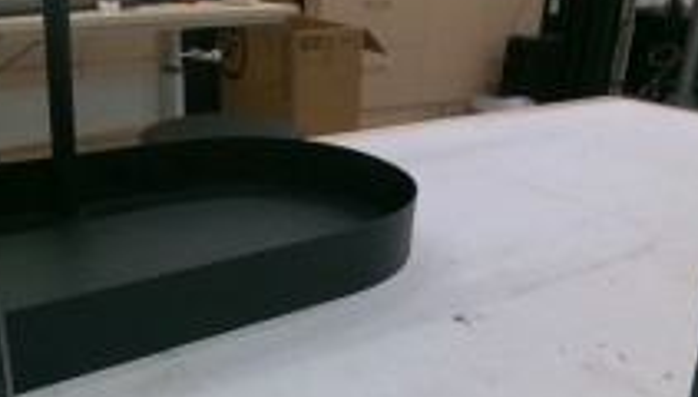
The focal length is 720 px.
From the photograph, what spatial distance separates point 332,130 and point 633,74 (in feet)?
6.51

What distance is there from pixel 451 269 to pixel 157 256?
136 millimetres

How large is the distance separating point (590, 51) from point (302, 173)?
1268 millimetres

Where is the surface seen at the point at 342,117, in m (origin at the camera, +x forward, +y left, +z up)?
(2.539, 0.030, 0.280)

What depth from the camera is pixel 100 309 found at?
22.7 cm

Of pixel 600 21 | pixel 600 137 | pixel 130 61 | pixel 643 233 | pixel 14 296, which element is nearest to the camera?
pixel 14 296

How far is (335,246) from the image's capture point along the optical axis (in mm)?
287

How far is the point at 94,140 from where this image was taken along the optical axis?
198.1 cm

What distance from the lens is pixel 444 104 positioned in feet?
11.69

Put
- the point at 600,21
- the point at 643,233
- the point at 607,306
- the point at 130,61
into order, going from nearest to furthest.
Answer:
the point at 607,306
the point at 643,233
the point at 600,21
the point at 130,61

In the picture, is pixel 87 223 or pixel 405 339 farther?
pixel 87 223

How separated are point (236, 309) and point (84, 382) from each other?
6.2cm

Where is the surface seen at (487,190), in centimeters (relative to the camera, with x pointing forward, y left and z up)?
(45.2, -8.4, 0.4)

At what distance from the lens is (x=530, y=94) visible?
3.36 metres

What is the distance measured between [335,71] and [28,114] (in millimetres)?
1038

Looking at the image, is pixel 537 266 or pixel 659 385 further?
pixel 537 266

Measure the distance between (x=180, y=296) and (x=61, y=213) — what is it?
147mm

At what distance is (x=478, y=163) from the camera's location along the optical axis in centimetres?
50.5

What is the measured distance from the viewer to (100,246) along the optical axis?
33.4 centimetres

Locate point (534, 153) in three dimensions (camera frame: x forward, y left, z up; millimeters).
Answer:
(537, -132, 31)

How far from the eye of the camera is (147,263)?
32.2 cm

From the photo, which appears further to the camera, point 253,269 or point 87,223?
point 87,223

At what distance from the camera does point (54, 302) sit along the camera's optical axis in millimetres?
216
